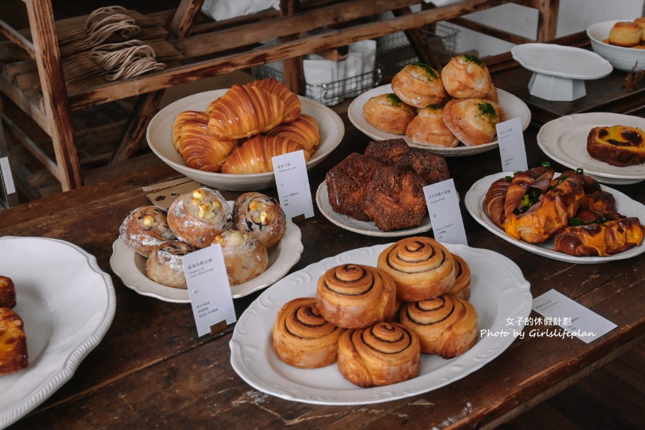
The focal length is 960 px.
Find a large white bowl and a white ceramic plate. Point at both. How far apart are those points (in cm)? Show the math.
Large white bowl: pixel (231, 179), depth: about 142.6 cm
White ceramic plate: pixel (327, 381), depth: about 109.7 cm
Offset across the image: about 27.9 cm
Depth offset = 142.6 - 109.7 = 32.9 cm
Straight-line distance = sqrt(offset across the image^2 + depth offset^2) = sqrt(27.9^2 + 32.9^2) = 43.1 cm
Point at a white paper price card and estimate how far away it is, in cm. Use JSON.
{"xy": [208, 288], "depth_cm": 116.7}
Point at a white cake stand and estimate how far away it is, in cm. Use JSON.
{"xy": [559, 70], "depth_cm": 182.7}
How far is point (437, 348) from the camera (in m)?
1.105
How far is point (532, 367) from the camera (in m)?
1.133
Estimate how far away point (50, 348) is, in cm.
112.7
